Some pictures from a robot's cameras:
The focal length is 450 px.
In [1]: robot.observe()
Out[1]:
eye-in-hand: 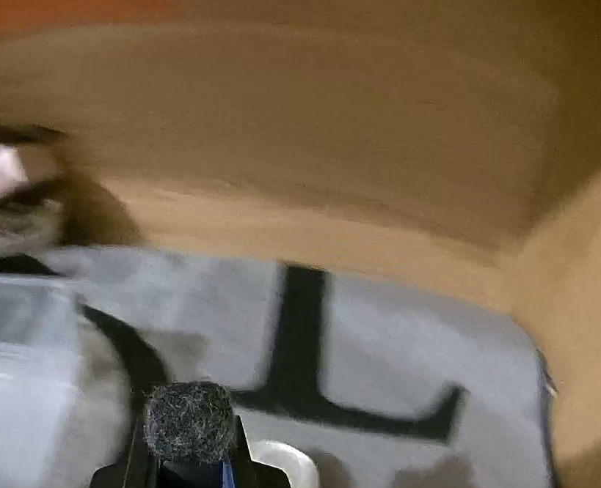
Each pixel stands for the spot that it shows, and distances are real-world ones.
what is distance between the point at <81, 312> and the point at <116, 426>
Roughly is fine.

11 centimeters

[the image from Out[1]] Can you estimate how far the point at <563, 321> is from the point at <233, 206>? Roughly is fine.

30 centimeters

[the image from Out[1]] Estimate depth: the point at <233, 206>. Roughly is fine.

41 centimeters

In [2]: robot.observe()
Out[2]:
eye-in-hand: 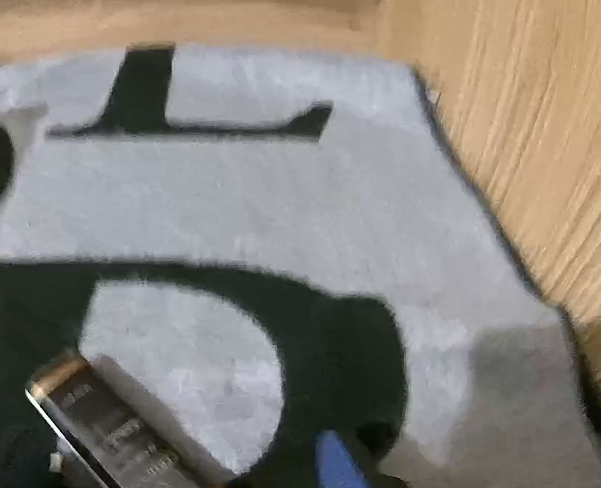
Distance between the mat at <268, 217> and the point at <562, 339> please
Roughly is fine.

14 centimeters

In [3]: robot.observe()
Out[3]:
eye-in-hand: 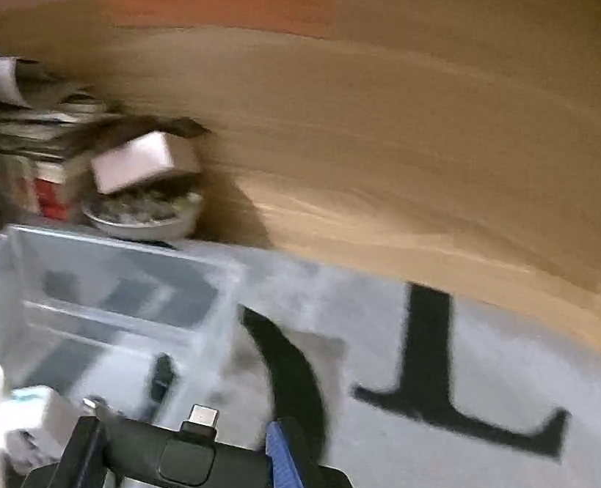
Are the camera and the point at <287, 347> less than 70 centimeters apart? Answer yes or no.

yes

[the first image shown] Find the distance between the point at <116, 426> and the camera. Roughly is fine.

24 centimeters

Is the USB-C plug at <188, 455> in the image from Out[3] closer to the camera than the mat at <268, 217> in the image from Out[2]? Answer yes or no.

yes

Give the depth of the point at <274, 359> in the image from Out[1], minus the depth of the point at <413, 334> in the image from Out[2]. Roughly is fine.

14 centimeters

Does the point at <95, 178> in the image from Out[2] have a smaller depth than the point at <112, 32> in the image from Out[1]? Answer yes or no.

yes

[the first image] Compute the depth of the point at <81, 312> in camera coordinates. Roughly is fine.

31 centimeters

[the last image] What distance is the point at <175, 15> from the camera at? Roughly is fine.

38 centimeters

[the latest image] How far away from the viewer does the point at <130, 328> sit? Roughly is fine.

29 centimeters

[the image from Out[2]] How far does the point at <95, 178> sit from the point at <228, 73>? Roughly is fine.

14 centimeters

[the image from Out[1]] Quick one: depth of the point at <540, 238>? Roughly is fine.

35 centimeters

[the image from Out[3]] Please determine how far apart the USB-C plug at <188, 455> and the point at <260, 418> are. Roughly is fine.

16 centimeters

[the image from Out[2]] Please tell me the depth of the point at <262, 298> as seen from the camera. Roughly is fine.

17 centimeters

